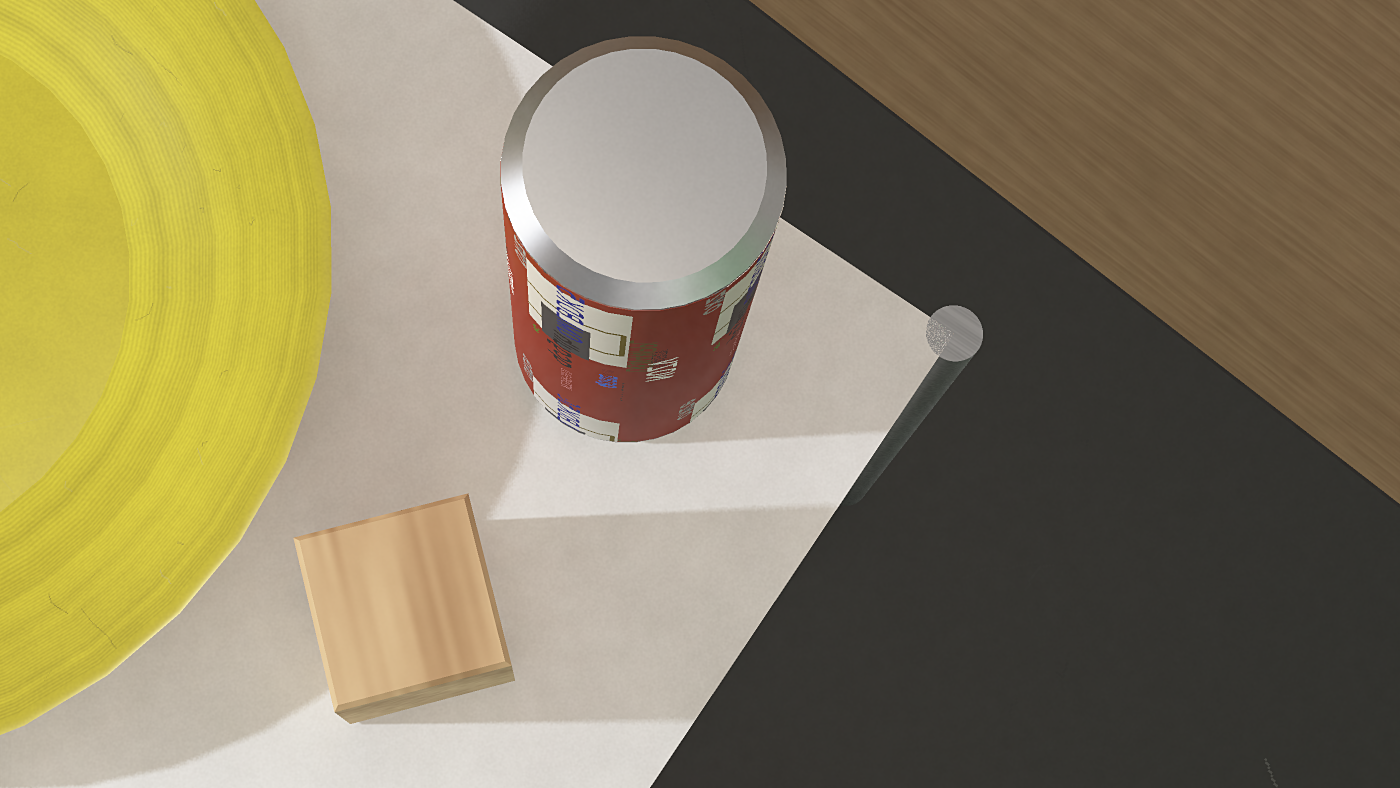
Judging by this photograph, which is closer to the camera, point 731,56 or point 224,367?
point 224,367

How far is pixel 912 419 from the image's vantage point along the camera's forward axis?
0.610 m

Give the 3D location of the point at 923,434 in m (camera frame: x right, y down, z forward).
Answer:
(0.076, 0.014, 0.757)

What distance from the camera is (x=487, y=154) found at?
546 mm

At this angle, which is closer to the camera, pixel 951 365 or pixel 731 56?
pixel 951 365

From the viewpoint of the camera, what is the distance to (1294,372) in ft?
5.515

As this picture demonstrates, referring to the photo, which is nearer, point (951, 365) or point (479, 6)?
point (951, 365)

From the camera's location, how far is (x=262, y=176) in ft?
1.712

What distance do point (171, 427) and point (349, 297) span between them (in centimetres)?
5.3

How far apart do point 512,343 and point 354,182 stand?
0.056m

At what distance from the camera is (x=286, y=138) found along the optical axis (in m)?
0.521

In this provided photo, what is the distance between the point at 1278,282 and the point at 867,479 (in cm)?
107.4

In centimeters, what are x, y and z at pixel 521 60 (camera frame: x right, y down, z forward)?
(-4.4, -8.3, 55.2)

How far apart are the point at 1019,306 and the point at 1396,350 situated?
1012 millimetres

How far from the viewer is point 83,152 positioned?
53.6 centimetres

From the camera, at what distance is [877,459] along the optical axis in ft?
2.192

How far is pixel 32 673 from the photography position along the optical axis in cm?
49.2
